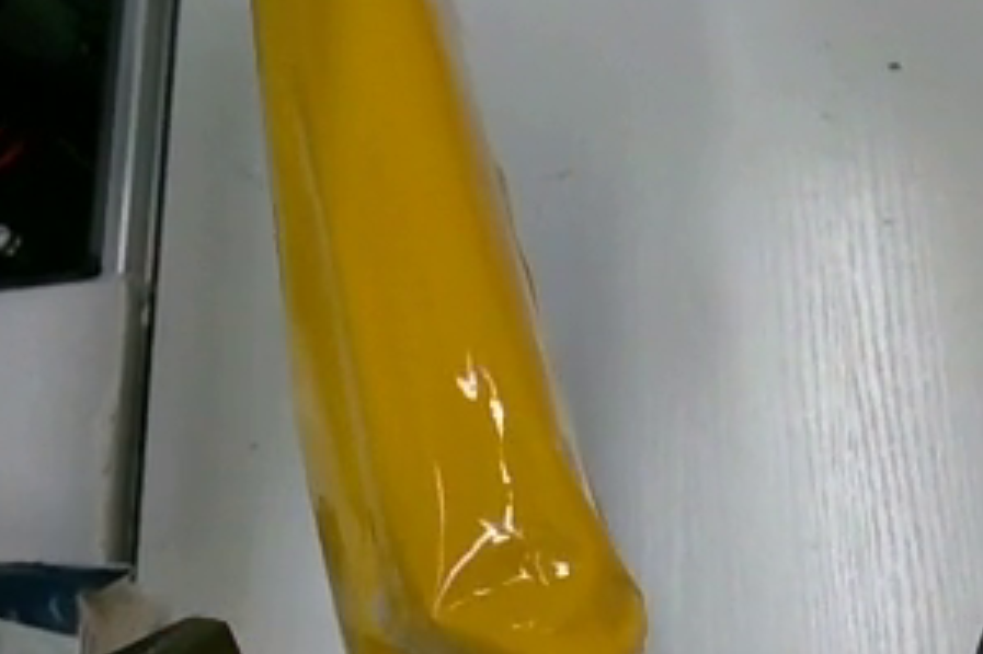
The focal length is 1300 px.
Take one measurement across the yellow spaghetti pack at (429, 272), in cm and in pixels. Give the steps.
Actual span ≈ 3.7 cm
Edges: (287, 304), (518, 252)
Apparent span = √((518 - 287)² + (304 - 252)²) = 237 px
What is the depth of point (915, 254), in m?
0.473
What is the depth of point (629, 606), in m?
0.173
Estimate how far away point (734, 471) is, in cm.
46.3
